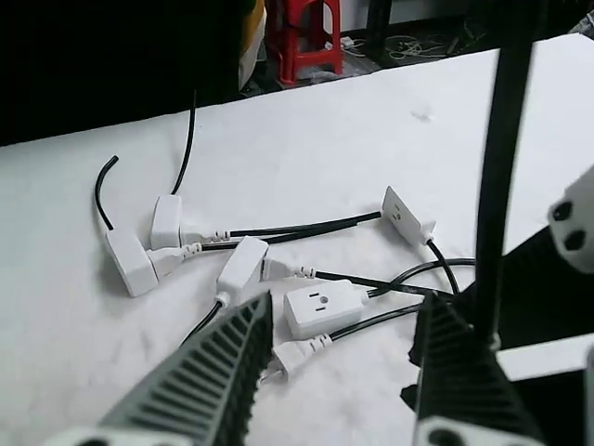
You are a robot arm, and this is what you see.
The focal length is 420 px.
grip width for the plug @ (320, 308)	3.3 cm
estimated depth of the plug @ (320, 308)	27.6 cm
